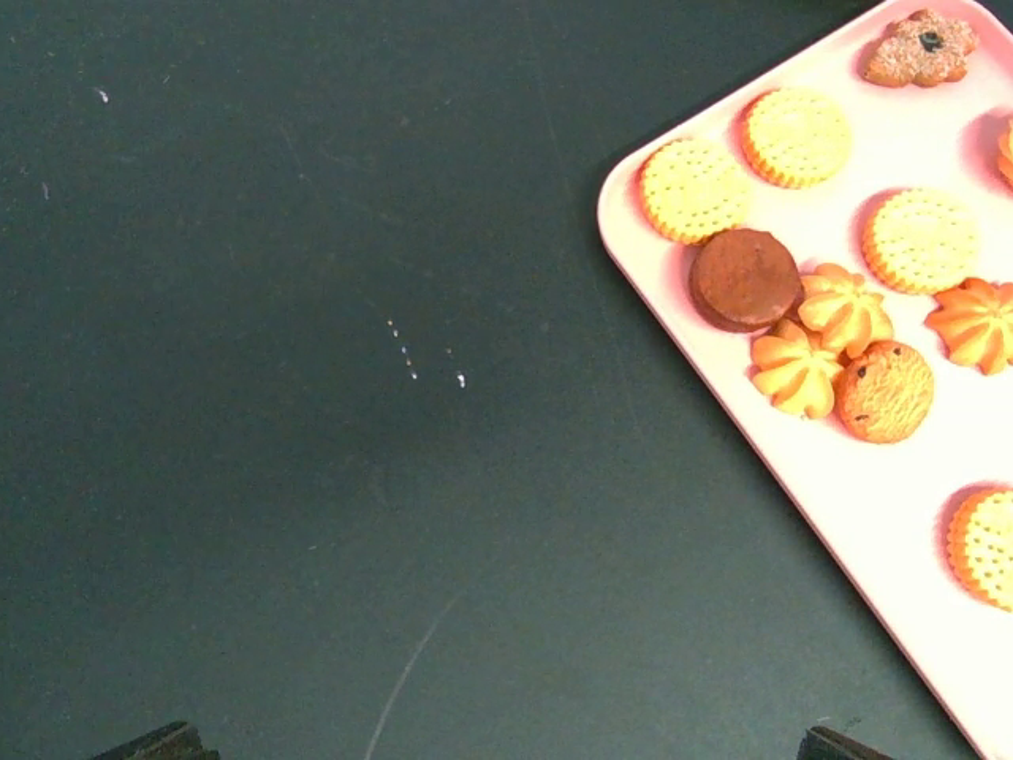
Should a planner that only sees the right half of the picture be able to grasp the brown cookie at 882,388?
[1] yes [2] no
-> [1] yes
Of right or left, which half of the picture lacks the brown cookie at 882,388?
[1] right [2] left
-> [2] left
